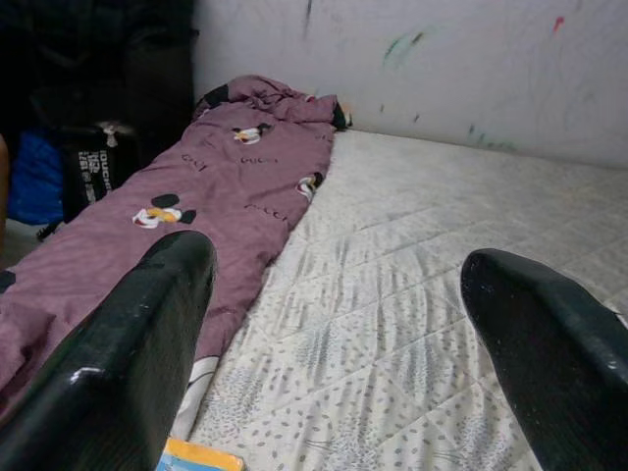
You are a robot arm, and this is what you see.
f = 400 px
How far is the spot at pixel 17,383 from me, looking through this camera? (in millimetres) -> Looks like 387 mm.
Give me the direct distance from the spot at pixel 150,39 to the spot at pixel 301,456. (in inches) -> I'd say 41.0 in.
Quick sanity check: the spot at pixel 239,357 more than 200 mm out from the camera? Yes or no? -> Yes
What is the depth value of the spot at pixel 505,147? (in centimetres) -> Its depth is about 134.1 cm.
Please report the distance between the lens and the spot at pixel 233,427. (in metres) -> It's about 0.450 m away.
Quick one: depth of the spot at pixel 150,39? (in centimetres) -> 102.9 cm, roughly.
